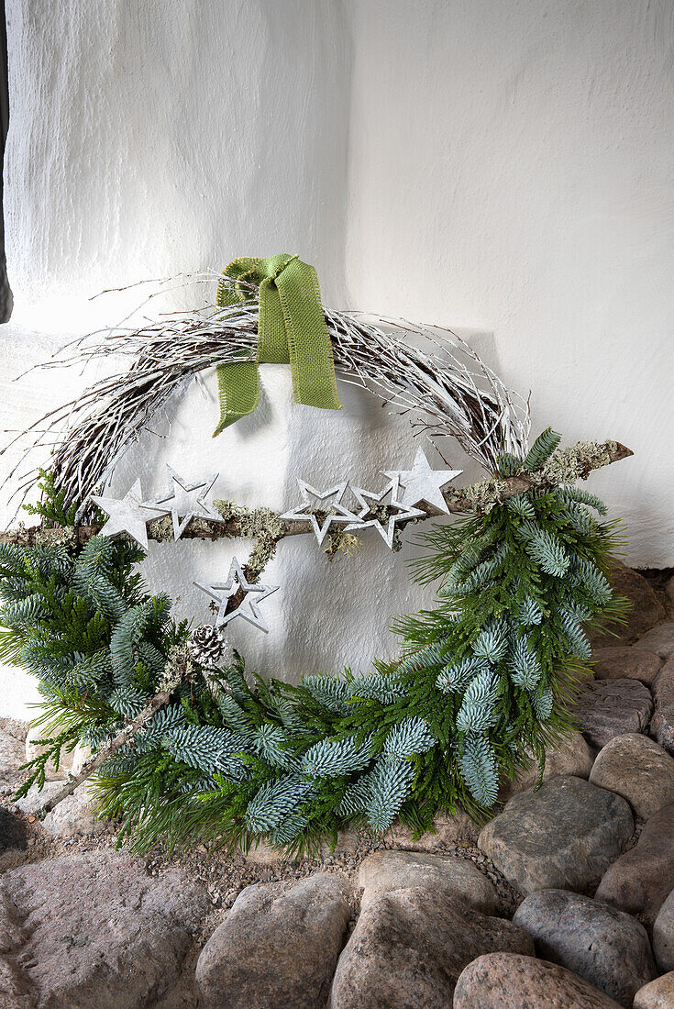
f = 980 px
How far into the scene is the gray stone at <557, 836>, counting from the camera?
About 75.7cm.

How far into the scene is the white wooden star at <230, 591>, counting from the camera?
About 83.2cm.

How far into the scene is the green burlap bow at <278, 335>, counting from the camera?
About 86.2cm.

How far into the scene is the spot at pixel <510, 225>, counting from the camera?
About 110.1cm.

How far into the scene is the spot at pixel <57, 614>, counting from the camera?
About 81.8cm.

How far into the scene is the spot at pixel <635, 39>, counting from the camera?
About 106.5cm.

